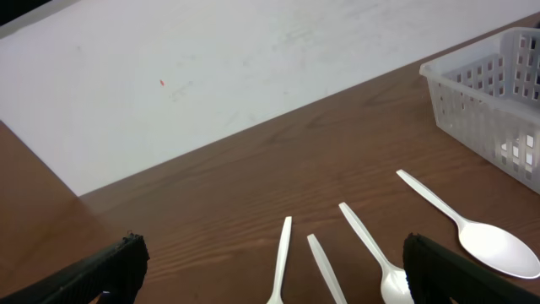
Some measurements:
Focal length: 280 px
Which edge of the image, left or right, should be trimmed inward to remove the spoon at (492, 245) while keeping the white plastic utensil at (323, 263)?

right

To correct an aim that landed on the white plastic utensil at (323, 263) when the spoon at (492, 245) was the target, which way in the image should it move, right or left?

right

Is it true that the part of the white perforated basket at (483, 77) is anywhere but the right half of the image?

no

